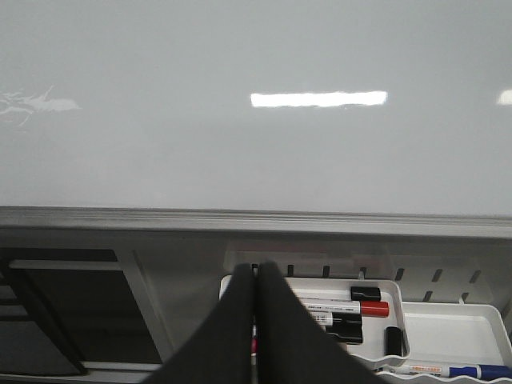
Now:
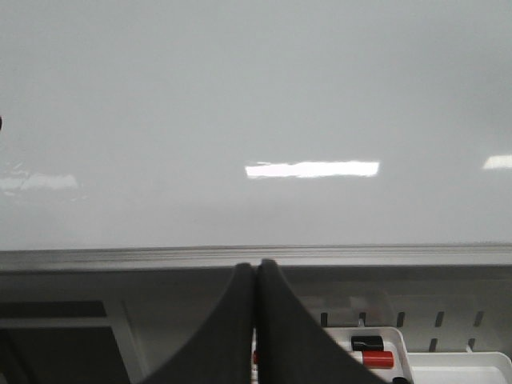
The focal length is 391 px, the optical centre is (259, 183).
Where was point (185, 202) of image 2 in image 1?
[192, 165]
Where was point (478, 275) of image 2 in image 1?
[481, 245]
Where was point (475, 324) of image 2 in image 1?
[471, 281]
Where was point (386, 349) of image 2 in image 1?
[382, 299]
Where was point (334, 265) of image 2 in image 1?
[339, 232]
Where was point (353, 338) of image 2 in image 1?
[352, 288]
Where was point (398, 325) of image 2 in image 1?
[397, 278]
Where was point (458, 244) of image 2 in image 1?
[465, 216]
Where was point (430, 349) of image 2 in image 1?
[424, 299]
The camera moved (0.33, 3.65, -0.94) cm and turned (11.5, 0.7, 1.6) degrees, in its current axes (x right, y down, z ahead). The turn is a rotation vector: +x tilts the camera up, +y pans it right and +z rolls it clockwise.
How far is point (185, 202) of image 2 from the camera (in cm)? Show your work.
Same point in image 1: (192, 165)
Lens distortion: small
Without the rotation = (192, 165) rotated by (-11.5, -0.7, -1.6) degrees = (187, 246)
Parallax in y = 246 − 202 = 44 px
Pixels from centre = 246 − 183 = 63 px
Depth = (focal length × move down − pixels from centre × move ahead) / parallax = (391 × 3.65 − 63 × (-0.94)) / 44 = (1427.15 − (-59.22)) / 44 = 1486.37 / 44 = 33.8 cm
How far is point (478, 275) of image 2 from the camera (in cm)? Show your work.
Same point in image 1: (481, 245)
Lens distortion: small
Without the rotation = (481, 245) rotated by (-11.5, -0.7, -1.6) degrees = (489, 322)
Parallax in y = 322 − 275 = 47 px
Pixels from centre = 322 − 183 = 139 px
Depth = (focal length × move down − pixels from centre × move ahead) / parallax = (391 × 3.65 − 139 × (-0.94)) / 47 = (1427.15 − (-130.66)) / 47 = 1557.81 / 47 = 33.1 cm
